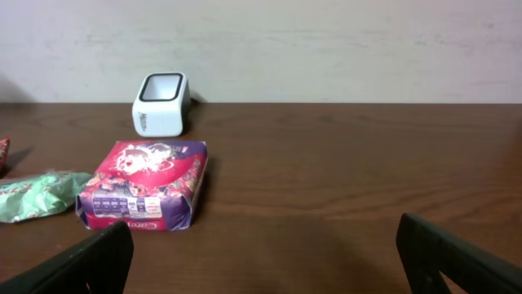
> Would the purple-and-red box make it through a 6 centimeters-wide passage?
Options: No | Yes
No
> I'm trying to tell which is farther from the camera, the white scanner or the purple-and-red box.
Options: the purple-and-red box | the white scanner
the white scanner
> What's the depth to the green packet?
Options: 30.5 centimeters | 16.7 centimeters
30.5 centimeters
